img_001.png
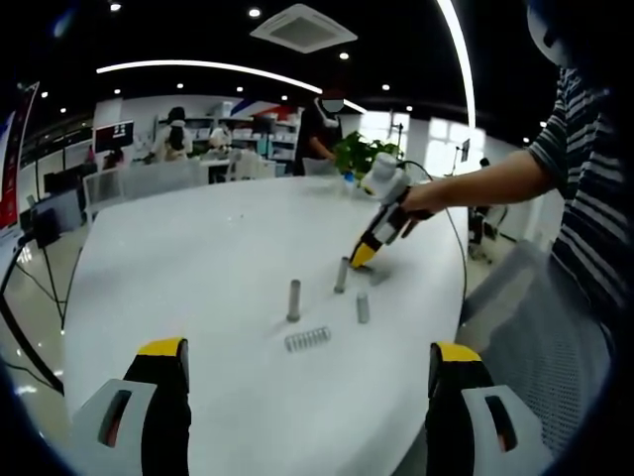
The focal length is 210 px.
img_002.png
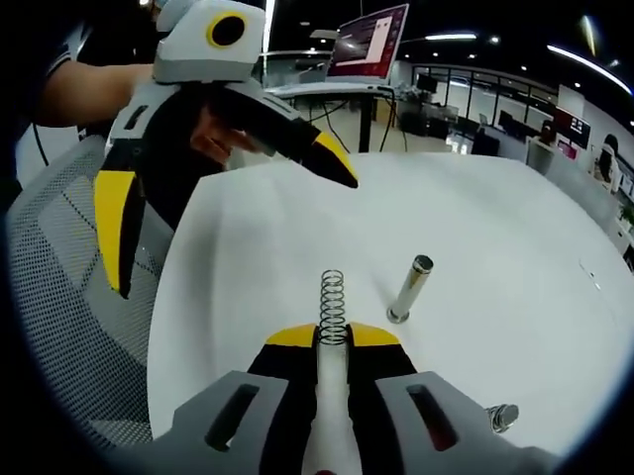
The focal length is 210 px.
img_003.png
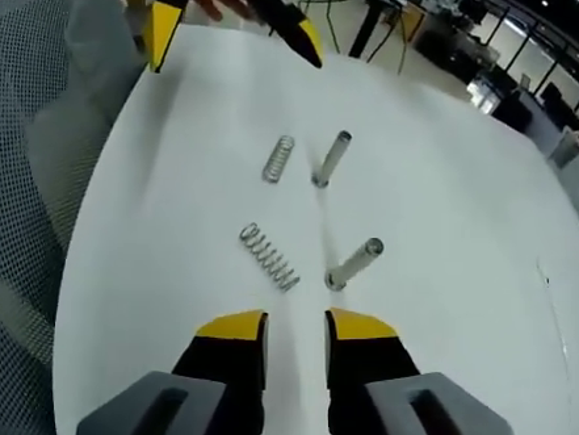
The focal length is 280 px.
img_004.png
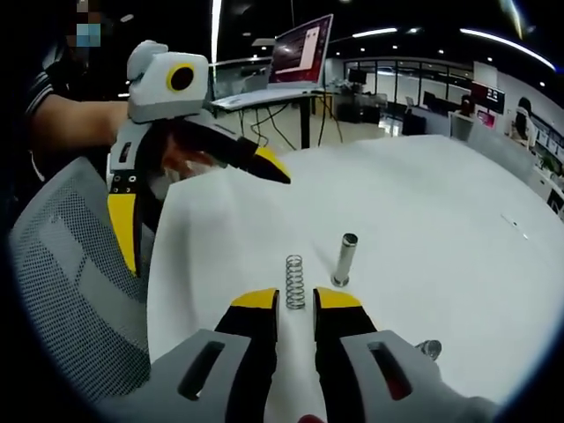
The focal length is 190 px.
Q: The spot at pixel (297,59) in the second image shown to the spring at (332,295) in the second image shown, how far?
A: 572.7cm
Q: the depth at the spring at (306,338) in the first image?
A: 22.6cm
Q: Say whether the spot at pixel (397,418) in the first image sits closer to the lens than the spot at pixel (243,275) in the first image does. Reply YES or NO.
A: YES
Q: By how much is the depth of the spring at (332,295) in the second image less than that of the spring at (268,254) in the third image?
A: 4.3cm
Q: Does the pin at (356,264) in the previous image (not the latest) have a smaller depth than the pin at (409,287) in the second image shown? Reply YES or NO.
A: NO
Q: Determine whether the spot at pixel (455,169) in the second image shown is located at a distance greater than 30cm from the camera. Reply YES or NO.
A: YES
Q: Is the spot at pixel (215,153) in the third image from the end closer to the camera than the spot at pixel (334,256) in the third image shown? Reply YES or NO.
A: YES
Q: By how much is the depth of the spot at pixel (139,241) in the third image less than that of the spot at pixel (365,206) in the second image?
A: 8.4cm
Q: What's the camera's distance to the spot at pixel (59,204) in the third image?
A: 17.8cm
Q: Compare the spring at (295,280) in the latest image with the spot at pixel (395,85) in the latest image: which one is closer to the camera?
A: the spring at (295,280) in the latest image
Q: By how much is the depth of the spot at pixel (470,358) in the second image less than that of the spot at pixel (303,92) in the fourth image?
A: 29.7cm
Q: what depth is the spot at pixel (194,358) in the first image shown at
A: 17.8cm
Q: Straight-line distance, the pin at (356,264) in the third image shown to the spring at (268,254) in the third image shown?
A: 6.4cm
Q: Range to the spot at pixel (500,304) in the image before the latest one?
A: 24.0cm
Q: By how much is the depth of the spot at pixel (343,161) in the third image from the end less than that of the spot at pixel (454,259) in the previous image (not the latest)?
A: 10.4cm
